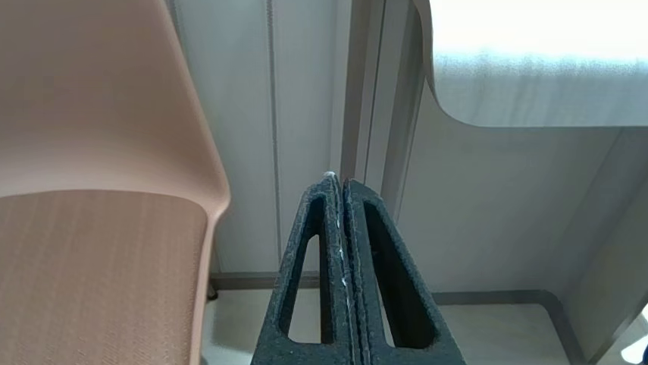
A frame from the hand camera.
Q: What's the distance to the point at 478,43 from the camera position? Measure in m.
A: about 0.326 meters
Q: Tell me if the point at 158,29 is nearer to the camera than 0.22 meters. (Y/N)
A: N
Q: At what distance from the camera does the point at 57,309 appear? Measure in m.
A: about 0.439 meters
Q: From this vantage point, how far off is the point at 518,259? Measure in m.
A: about 0.975 meters
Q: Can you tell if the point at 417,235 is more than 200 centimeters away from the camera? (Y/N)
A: N
